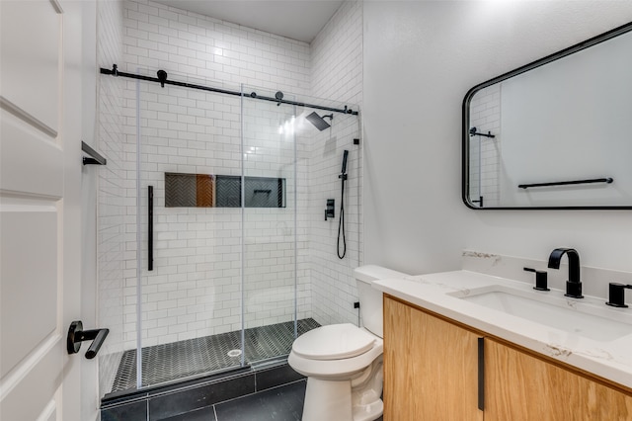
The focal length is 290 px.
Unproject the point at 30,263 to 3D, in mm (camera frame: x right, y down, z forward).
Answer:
(-530, 98, 546)

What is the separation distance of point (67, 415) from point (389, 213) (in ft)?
5.91

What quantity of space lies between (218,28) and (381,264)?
8.71 ft

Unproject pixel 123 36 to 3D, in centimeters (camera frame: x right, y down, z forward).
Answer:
(-161, -146, 247)

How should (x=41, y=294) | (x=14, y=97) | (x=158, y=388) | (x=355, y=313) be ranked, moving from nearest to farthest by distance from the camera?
(x=14, y=97), (x=41, y=294), (x=158, y=388), (x=355, y=313)

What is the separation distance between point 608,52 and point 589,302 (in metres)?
0.86

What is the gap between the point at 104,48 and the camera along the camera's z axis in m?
1.77

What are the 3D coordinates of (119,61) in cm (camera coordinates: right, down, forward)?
(-152, -115, 229)

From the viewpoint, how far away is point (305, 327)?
2.73 m

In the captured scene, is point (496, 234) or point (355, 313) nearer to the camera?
point (496, 234)

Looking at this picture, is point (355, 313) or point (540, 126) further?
point (355, 313)

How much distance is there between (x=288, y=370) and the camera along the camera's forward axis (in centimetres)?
219

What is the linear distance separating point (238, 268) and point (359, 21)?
92.2 inches

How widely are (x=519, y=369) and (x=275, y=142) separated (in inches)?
89.2

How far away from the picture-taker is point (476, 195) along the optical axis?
146 centimetres

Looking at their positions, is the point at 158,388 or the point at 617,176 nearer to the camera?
the point at 617,176

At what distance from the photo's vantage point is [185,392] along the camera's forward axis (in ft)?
6.25

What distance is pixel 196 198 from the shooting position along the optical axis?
2656 millimetres

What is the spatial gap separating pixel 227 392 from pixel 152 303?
105 centimetres

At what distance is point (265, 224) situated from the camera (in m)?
2.59

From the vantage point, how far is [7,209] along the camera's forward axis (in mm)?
472

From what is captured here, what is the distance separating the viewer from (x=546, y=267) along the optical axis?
1.18 m

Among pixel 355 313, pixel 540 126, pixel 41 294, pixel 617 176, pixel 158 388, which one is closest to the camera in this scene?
pixel 41 294
